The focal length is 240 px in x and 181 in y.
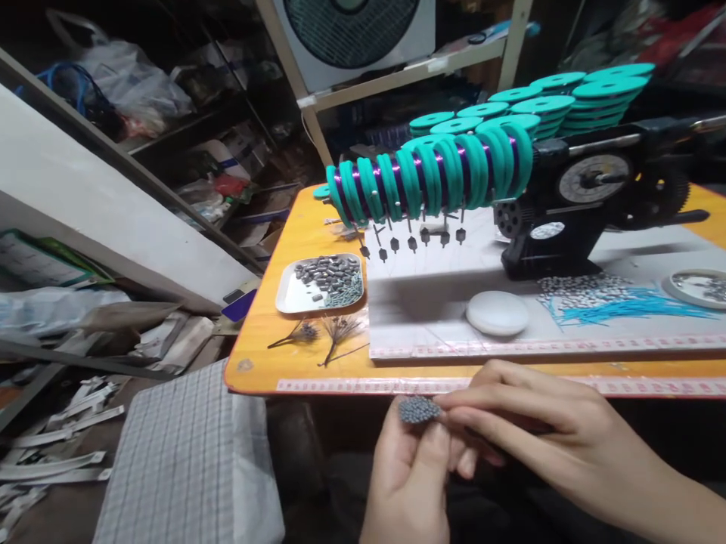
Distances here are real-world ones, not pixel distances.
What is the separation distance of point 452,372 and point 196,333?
1.01 meters

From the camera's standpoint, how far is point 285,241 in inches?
19.75

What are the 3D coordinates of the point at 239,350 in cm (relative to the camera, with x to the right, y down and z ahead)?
(-17.2, 14.5, 32.2)

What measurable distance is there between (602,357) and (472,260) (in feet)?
0.57

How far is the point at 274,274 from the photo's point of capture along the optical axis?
16.76 inches

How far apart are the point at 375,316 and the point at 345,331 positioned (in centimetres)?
4.6

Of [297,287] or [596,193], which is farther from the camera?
[297,287]

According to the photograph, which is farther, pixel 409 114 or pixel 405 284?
pixel 409 114

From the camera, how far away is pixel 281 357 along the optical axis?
11.94 inches

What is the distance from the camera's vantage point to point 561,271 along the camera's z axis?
0.30 metres

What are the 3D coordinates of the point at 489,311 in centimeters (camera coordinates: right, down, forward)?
(12.9, 5.4, 26.1)

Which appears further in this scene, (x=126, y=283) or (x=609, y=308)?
(x=126, y=283)

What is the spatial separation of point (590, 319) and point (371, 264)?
255 mm

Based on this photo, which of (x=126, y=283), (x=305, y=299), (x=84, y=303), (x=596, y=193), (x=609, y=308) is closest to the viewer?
(x=596, y=193)

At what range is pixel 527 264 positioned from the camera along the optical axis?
0.30 metres

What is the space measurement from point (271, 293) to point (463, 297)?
0.29 meters

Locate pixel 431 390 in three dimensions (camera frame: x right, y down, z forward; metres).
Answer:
(0.067, 0.156, 0.248)

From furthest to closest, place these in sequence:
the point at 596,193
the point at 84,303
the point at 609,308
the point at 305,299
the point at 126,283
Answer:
the point at 126,283
the point at 84,303
the point at 305,299
the point at 609,308
the point at 596,193

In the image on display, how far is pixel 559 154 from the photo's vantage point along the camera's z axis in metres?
0.20

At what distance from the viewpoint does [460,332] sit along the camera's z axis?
0.27 m

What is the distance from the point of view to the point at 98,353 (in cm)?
69.9

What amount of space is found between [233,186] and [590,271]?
4.320 feet

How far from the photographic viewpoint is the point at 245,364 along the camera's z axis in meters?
0.31
